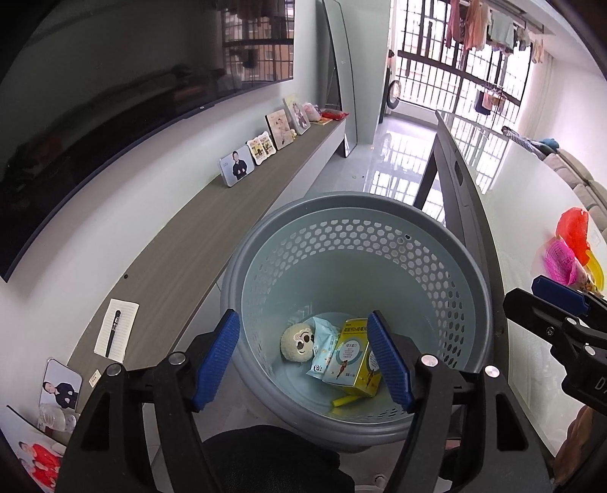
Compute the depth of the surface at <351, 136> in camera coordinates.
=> 195.8 centimeters.
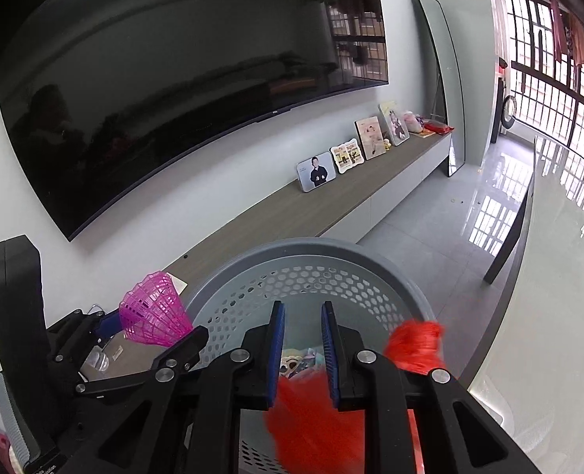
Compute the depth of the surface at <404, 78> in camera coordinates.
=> 118.0 centimeters.
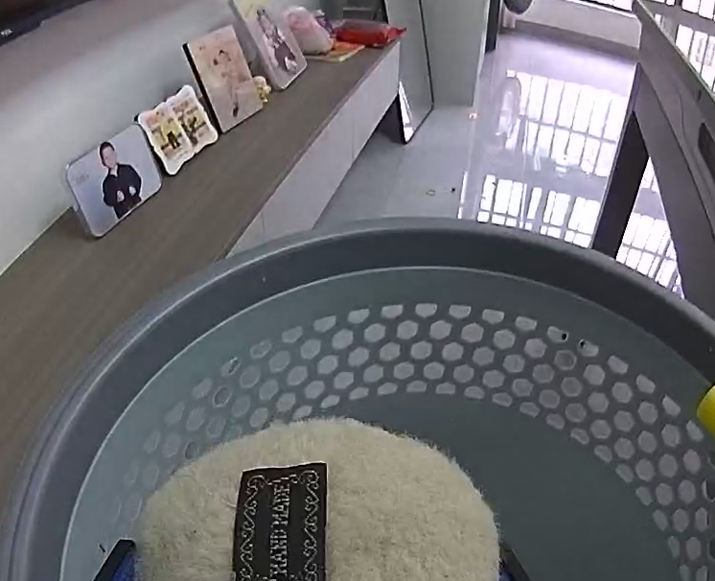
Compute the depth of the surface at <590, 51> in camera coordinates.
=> 330.5 centimeters.
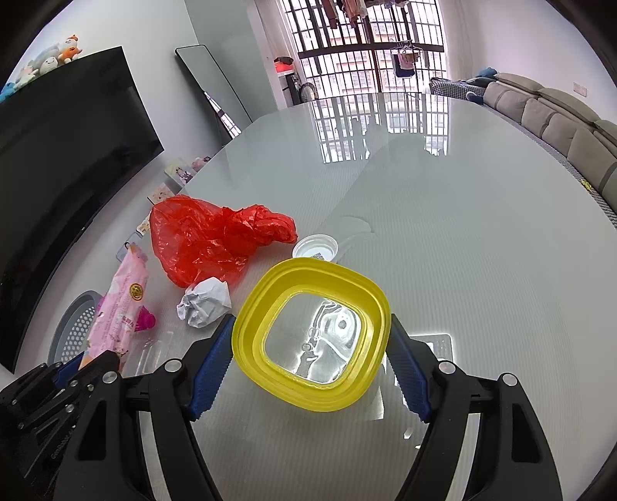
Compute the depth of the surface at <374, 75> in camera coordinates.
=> 271.0 centimeters.
